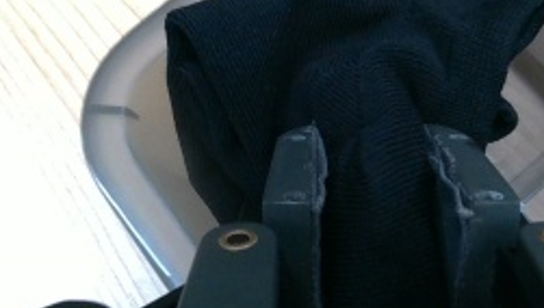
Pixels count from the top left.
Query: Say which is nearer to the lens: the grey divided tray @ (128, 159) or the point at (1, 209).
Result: The grey divided tray @ (128, 159).
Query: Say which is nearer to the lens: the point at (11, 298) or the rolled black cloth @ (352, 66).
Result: The rolled black cloth @ (352, 66).
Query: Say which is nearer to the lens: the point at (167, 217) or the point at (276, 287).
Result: The point at (276, 287).
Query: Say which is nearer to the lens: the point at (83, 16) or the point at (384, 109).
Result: The point at (384, 109).
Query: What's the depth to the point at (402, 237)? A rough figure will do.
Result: 82 millimetres.
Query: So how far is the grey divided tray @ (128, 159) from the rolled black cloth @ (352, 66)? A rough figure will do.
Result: 48 millimetres.
